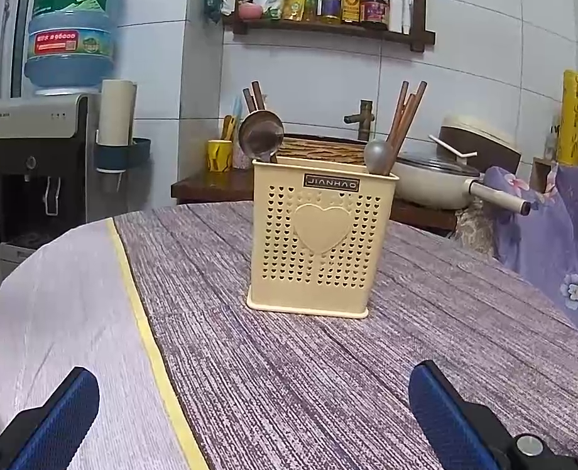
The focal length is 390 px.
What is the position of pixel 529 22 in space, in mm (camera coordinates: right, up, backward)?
(999, 872, -1170)

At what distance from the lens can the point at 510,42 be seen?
1.212m

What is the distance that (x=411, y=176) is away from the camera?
0.986 m

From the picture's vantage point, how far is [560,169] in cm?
111.9

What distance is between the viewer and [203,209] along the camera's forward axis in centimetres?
77.1

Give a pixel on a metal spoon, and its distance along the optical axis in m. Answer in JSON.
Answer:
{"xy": [379, 156], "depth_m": 0.395}

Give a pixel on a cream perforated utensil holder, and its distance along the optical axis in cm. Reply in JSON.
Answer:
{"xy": [322, 240], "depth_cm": 37.8}

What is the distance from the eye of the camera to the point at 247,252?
1.833 feet

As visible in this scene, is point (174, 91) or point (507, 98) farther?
point (507, 98)

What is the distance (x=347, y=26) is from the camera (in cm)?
119.2

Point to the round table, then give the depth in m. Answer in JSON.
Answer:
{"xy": [315, 401], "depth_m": 0.272}

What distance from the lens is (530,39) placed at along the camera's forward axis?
3.917 ft

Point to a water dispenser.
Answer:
(51, 174)

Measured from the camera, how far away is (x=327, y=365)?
31.9 cm

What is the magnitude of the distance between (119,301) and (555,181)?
138.7 cm

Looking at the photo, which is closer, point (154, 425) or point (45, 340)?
point (154, 425)

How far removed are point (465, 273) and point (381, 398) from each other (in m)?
0.367

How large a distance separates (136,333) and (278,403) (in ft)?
0.495

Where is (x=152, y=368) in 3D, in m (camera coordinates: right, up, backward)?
(-0.108, -0.107, -0.283)

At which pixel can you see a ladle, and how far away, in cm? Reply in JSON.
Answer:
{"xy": [261, 135], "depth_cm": 35.3}

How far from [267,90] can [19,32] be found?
89.8 cm

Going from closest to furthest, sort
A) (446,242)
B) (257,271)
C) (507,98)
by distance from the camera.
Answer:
1. (257,271)
2. (446,242)
3. (507,98)
